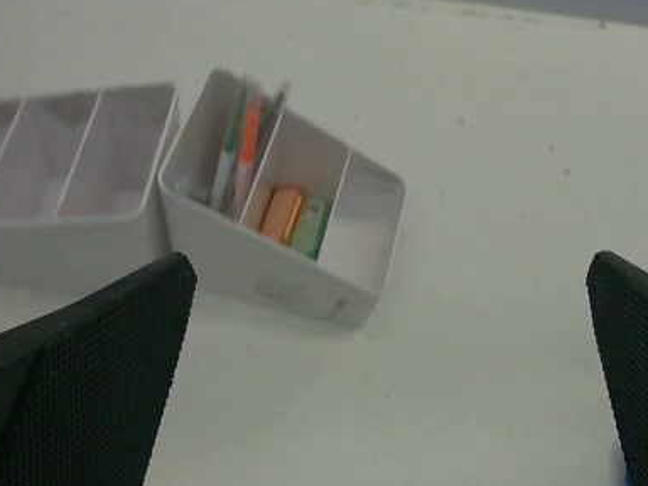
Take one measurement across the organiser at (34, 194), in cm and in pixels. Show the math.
Physical span ≈ 12.6 cm
Edge pixels: (32, 96), (49, 290)
Span in pixels = sqrt((49 - 32)^2 + (290 - 96)^2) = 195 px
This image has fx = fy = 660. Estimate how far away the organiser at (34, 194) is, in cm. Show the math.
Depth = focal length * physical span / span in pixels = 660 * 12.6 / 195 = 42.6 cm
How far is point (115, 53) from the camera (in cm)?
55.7
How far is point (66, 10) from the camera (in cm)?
56.8
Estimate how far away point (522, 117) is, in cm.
63.3
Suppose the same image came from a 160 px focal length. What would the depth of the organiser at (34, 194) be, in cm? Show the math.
Depth = focal length * physical span / span in pixels = 160 * 12.6 / 195 = 10.3 cm
